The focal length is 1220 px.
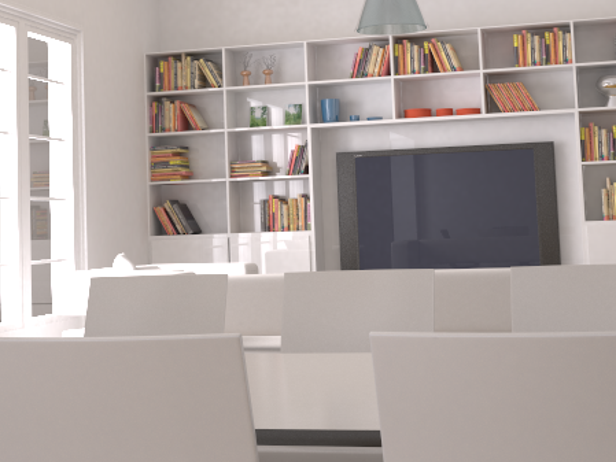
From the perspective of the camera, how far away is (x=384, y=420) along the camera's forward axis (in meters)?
1.75

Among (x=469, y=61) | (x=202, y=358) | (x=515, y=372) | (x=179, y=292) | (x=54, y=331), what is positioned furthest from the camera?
(x=469, y=61)

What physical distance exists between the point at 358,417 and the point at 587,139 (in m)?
6.93

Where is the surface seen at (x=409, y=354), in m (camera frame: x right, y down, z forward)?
(0.14, 0.17, 1.69)

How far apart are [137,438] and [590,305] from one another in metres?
2.10

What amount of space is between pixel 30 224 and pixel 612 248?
4.06 meters

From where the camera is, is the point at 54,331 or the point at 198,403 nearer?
the point at 198,403

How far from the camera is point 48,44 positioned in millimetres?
8108

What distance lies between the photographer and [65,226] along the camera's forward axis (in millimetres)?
8313

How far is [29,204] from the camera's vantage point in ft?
25.3

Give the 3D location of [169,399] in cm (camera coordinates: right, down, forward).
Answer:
(-20, 24, 179)

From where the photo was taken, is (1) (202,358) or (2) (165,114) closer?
(1) (202,358)

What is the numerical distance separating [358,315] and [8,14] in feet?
14.8

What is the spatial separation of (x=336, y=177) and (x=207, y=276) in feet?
18.6

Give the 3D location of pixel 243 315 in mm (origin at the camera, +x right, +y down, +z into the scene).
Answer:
(-287, 372, 5457)

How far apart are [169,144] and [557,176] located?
3.10m

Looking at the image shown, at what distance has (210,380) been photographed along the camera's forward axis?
178cm

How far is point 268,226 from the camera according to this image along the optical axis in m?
9.47

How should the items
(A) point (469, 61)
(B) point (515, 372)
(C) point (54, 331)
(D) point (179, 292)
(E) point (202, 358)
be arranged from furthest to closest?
(A) point (469, 61)
(C) point (54, 331)
(D) point (179, 292)
(E) point (202, 358)
(B) point (515, 372)

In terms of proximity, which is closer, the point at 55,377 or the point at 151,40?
the point at 55,377

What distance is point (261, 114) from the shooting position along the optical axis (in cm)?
968

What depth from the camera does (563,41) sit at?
8.88 m

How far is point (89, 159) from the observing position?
8.60 m
